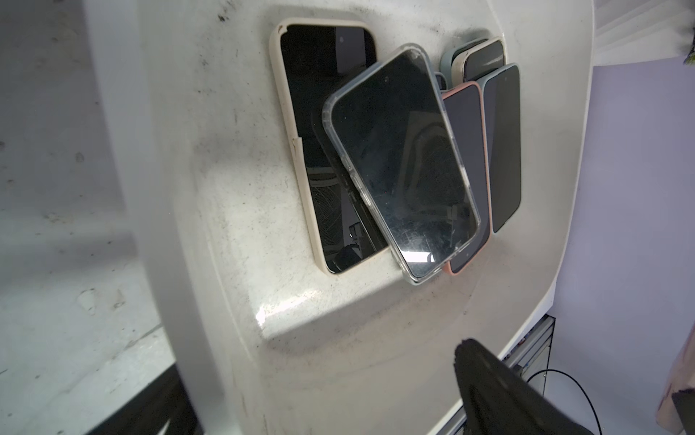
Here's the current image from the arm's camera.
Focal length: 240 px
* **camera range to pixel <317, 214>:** 15.8 centimetres
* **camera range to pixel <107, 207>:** 11.1 centimetres
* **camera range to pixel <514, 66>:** 22.3 centimetres
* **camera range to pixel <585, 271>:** 55.1 centimetres
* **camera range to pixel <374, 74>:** 14.5 centimetres
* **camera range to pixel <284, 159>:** 14.8 centimetres
